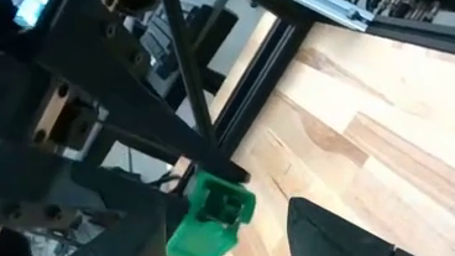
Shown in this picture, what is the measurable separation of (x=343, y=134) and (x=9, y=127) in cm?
32.1

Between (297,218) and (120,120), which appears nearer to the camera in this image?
(297,218)

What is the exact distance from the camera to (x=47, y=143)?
14.7 cm

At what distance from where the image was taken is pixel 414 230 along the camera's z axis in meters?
0.29

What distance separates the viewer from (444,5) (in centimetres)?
56.7

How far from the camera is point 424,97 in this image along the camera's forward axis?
0.33 meters

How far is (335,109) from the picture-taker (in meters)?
0.42

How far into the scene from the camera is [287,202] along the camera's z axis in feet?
1.38

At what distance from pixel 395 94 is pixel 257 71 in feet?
0.86

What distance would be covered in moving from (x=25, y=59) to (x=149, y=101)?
4.7 cm

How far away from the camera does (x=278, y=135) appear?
19.41 inches

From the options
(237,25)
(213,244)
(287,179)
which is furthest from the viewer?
(237,25)

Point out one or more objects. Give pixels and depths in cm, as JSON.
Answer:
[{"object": "green roll", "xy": [211, 221], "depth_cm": 12.7}]

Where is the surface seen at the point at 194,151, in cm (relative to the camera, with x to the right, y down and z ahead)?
(-1.1, 0.8, 13.3)

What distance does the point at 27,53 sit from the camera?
13.7cm

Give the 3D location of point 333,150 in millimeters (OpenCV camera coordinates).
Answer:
(101, 22, 396)

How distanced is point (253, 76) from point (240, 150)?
11.7cm

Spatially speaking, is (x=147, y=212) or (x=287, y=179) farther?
(x=287, y=179)
